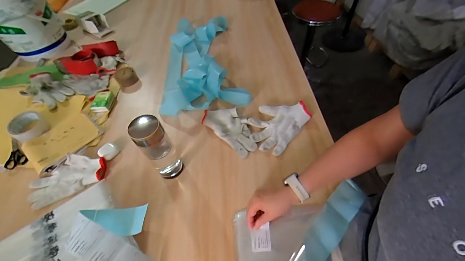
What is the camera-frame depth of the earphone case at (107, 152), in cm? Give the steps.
Opposite edges: (100, 157), (116, 144)
Real size across the line of sight ≈ 5.9 cm
Size in pixels = √((116 − 100)² + (157 − 144)²) = 21 px
Focal length ≈ 210 px
Depth = focal length × real size ÷ size in pixels = 210 × 5.9 ÷ 21 = 59.0 cm
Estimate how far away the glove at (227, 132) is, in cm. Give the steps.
Opposite edges: (206, 109), (254, 151)
Real size across the line of sight ≈ 18.6 cm
Size in pixels = √((254 − 206)² + (151 − 109)²) = 64 px
Depth = focal length × real size ÷ size in pixels = 210 × 18.6 ÷ 64 = 61.0 cm
